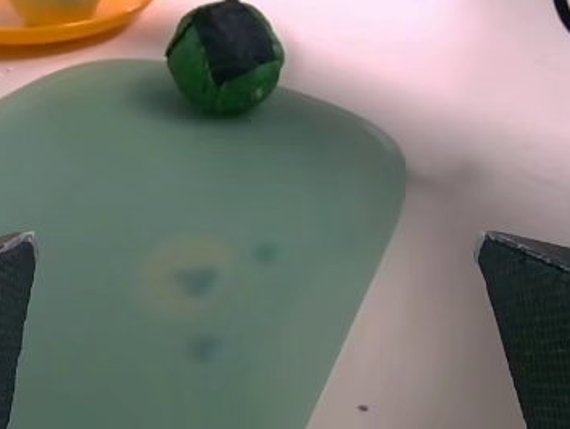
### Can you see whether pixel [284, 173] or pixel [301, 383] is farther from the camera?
Pixel [284, 173].

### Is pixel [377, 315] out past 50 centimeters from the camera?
No

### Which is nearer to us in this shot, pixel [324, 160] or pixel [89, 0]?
It looks like pixel [324, 160] is nearer.

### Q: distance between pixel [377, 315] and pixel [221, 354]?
Close to 6.2 centimeters.

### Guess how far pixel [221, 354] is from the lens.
Close to 21.6 centimeters.

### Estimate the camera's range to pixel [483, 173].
Depth: 33.0 centimeters.

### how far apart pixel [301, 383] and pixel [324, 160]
~13.5 centimeters

